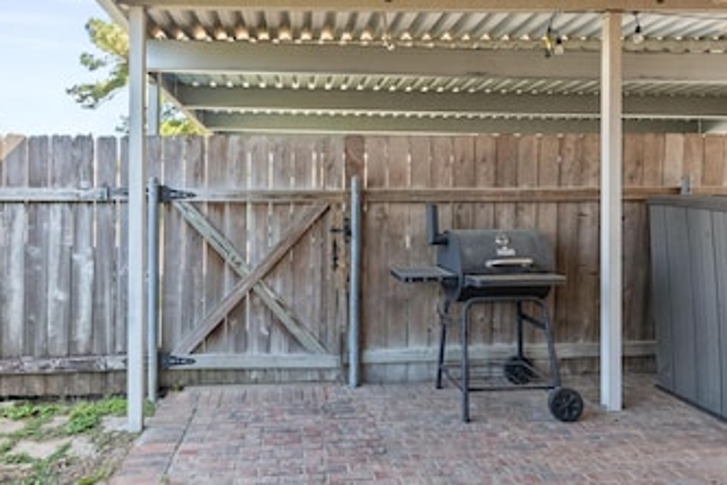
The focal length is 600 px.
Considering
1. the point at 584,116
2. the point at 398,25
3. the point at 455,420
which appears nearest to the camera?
the point at 455,420

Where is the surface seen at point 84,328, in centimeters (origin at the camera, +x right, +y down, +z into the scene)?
(-199, 60, 422)

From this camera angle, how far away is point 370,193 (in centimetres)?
443

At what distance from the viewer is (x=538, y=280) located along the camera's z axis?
3.81m

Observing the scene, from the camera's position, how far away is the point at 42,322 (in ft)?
13.7

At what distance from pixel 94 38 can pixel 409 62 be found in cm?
1239

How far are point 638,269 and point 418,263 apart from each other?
5.74ft

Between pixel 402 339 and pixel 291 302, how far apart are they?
88 centimetres

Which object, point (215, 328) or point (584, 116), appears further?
point (584, 116)

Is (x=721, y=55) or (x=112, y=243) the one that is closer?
(x=112, y=243)

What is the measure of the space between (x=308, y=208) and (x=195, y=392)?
4.98 ft

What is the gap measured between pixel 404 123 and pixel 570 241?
15.4 ft

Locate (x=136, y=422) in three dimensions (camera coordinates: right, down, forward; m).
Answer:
(-1.37, 1.07, 3.67)

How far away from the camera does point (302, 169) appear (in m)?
4.39

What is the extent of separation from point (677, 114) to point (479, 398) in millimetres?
5284

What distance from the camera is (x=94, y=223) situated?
4.16m

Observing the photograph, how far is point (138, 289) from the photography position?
12.0 feet

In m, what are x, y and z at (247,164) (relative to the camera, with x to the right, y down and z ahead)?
(-0.86, -0.58, 4.33)

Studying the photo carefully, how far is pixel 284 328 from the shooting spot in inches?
175

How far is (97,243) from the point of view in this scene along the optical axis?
4174mm

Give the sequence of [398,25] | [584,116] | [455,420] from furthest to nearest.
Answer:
1. [584,116]
2. [398,25]
3. [455,420]

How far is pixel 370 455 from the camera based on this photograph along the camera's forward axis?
334cm

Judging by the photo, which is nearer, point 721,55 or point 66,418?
point 66,418
